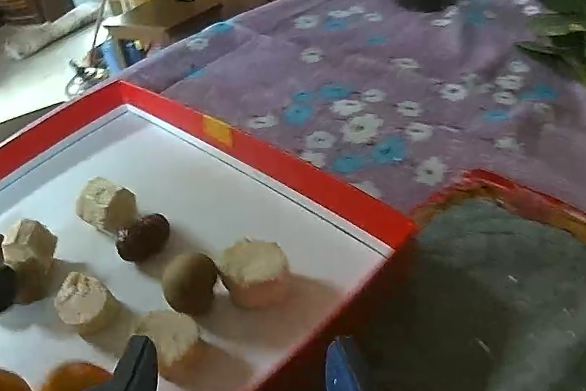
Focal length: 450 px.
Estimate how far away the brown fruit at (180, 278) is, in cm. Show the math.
Physical size ≈ 2.2 cm
Endpoints: (162, 272), (214, 291)
Apparent size = √((214 - 162)² + (291 - 272)²) = 55 px
Depth = focal length · physical size / apparent size = 450 · 2.2 / 55 = 18.0 cm
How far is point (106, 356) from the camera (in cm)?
18.3
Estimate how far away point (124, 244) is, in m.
0.21
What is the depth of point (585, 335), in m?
0.14
